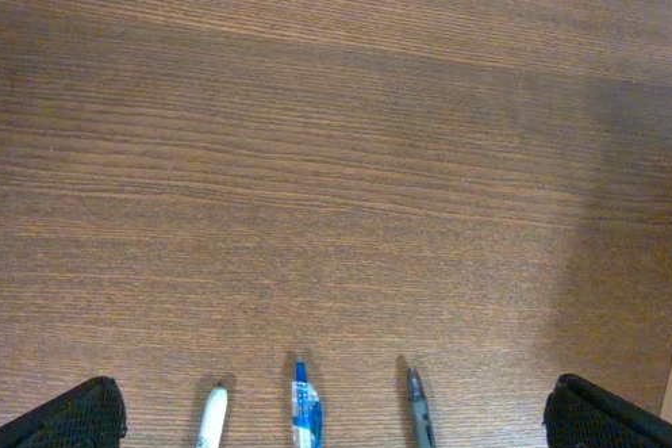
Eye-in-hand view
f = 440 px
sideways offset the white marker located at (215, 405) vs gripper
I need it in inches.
left: 2.6

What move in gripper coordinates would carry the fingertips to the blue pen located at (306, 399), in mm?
left: 19, down: 107, forward: 105

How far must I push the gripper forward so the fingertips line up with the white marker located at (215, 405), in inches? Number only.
3.9

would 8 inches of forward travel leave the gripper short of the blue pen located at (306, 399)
No.

